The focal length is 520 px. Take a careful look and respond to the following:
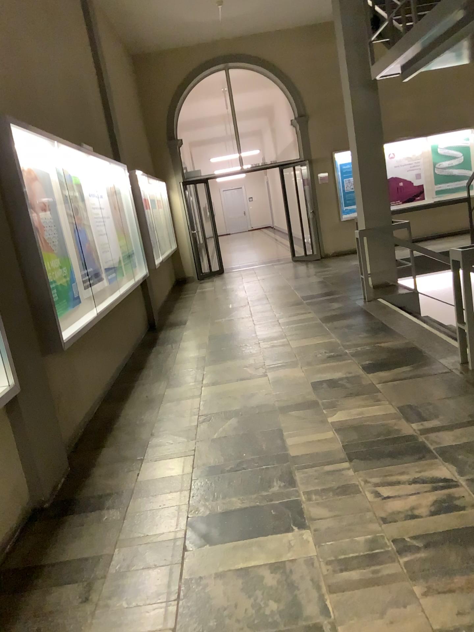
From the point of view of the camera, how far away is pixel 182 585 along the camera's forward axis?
212 centimetres

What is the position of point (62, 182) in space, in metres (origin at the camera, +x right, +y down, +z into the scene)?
(-1.44, -1.04, 4.32)

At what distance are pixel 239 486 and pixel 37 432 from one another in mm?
1207

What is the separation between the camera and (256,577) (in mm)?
2102

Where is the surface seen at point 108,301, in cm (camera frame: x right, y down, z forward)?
(-115, -7, 473)

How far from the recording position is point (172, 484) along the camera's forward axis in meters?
2.94

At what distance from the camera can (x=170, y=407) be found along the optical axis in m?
4.11

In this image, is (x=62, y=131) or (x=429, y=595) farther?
(x=62, y=131)

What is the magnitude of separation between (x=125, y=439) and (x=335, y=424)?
144 centimetres

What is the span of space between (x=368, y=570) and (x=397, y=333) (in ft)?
10.4

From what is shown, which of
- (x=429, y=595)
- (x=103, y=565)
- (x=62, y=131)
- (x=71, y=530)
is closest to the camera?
(x=429, y=595)

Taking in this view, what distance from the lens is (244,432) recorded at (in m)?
3.47

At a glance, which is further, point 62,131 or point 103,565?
point 62,131

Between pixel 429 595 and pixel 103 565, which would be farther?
pixel 103 565

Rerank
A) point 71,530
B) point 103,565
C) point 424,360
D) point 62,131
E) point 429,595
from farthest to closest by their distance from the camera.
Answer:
point 62,131
point 424,360
point 71,530
point 103,565
point 429,595

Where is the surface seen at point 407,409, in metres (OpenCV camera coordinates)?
(1.10, 0.65, 3.37)

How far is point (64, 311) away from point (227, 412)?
143cm

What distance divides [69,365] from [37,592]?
1.69 metres

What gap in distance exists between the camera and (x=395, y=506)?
94.4 inches

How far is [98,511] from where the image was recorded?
2787mm

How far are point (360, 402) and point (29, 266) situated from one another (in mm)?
2337

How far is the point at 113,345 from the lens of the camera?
4969 mm

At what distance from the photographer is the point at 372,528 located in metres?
2.27
